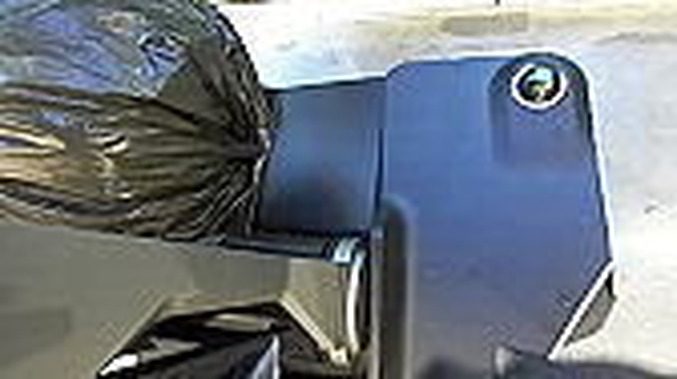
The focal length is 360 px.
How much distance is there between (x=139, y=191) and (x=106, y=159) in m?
0.035

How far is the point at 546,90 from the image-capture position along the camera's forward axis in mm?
396

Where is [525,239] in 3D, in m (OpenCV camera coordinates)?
(0.186, 0.050, 0.360)

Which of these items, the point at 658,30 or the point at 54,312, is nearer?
the point at 54,312

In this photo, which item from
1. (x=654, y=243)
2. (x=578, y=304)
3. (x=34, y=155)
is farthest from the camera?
(x=654, y=243)

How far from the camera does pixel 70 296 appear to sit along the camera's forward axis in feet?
0.427

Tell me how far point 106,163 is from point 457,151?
1.090 feet

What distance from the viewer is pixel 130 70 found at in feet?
0.924

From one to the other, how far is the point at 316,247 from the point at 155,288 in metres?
0.204

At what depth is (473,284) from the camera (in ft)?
1.190

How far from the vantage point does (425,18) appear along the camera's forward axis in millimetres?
759

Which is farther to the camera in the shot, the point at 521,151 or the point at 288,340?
the point at 521,151

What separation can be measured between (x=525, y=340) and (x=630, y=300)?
1.190ft

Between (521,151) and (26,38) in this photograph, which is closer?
(26,38)

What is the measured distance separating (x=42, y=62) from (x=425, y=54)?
0.655 meters

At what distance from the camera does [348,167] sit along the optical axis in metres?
0.477

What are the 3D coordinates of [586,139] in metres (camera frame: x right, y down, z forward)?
(0.260, -0.053, 0.380)

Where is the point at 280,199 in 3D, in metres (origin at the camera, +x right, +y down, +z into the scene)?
(-0.077, 0.014, 0.491)

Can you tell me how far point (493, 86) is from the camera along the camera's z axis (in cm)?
41.6

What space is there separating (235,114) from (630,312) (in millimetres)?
661

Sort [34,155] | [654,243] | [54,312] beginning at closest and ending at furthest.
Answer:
[54,312]
[34,155]
[654,243]

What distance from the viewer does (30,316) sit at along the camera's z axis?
118 mm

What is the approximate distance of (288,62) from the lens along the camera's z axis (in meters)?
0.856
